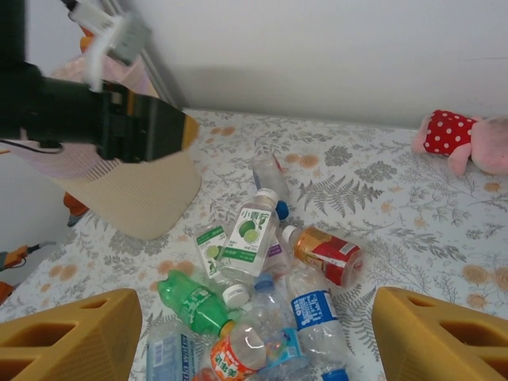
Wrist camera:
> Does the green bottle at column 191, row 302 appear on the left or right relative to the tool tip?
Looks like left.
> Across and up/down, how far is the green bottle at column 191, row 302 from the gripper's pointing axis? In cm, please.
Shift 9.5 cm left and 28.4 cm down.
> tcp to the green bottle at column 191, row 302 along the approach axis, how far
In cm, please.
It's 27.4 cm.
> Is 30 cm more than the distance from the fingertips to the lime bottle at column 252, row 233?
No
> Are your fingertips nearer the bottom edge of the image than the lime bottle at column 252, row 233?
Yes.
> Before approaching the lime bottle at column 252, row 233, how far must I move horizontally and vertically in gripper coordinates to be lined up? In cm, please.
Go 0.4 cm left and 20.4 cm down.
